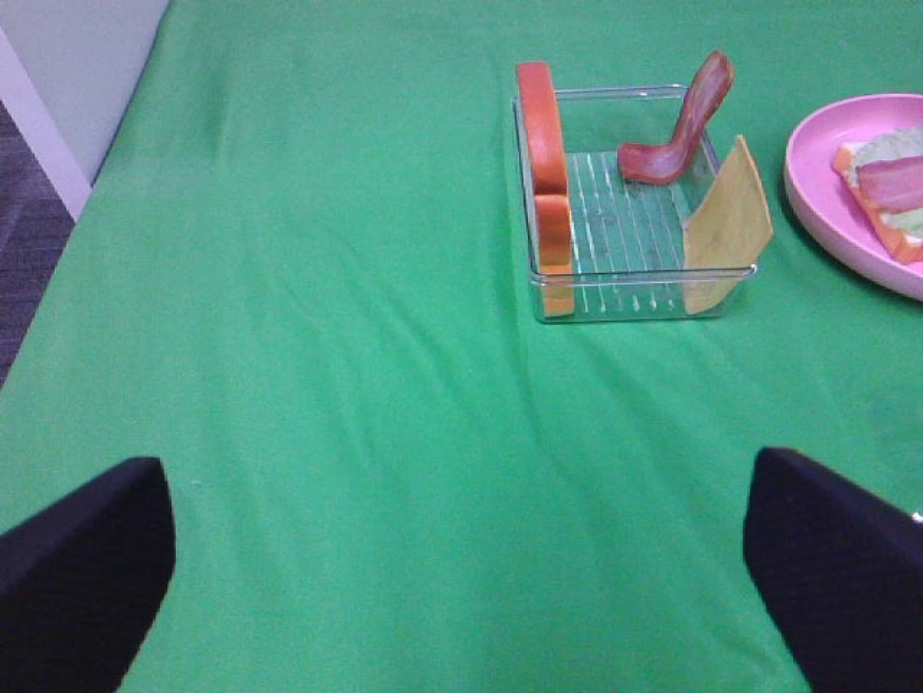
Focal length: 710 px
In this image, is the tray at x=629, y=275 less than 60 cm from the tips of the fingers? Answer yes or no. yes
